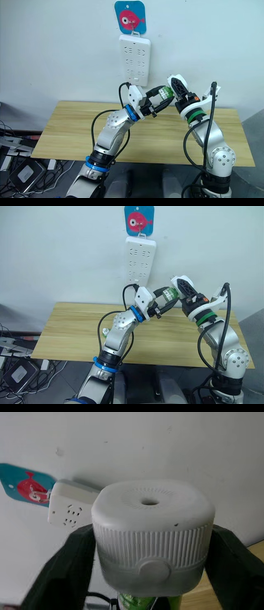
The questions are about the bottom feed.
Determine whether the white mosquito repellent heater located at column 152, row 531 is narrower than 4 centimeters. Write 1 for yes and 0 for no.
0
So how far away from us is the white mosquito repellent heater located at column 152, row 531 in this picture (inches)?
2.5
